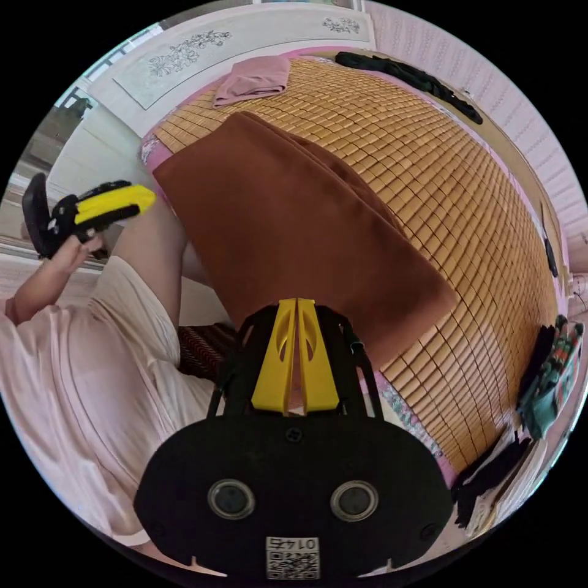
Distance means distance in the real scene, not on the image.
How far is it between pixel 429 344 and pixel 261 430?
34.3cm

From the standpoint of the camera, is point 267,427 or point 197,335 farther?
point 197,335

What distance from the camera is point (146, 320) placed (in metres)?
0.275

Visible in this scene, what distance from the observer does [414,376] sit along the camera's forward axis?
0.857 ft

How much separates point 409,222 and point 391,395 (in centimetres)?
33.9

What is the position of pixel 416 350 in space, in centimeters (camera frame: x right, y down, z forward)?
(22.5, 9.1, 26.4)

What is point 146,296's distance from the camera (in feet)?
0.953

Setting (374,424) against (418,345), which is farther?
(418,345)

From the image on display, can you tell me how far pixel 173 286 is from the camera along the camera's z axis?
380 millimetres

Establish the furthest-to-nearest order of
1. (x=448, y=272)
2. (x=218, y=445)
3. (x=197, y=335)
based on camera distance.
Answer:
(x=197, y=335), (x=448, y=272), (x=218, y=445)

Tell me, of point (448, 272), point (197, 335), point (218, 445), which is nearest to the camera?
point (218, 445)

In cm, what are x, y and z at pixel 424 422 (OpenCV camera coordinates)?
(28.1, 26.5, 25.0)

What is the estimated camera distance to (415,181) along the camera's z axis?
0.276 metres

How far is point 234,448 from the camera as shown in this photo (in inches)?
1.54

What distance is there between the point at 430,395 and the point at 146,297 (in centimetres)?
63.3

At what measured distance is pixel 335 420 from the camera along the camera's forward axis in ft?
0.155

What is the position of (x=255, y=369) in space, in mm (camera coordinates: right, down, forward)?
(-18, 31, 71)

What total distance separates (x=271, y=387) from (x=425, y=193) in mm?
458

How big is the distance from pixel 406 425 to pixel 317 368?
1.237 ft

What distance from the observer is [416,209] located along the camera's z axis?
0.275 meters

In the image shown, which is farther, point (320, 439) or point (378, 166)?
point (378, 166)

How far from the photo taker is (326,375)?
69 mm

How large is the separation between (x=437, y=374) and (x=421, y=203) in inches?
13.95
